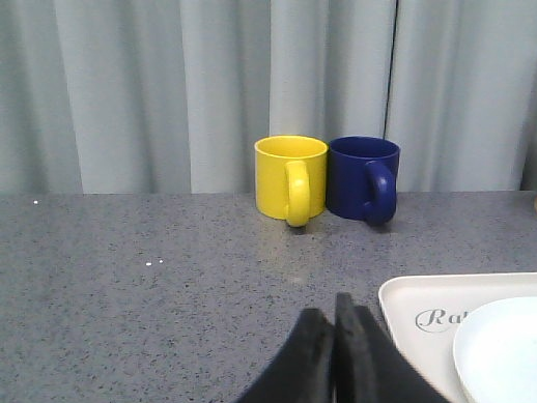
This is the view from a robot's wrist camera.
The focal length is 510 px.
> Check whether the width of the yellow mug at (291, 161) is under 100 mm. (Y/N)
Y
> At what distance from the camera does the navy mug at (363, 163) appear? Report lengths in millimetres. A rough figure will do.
580
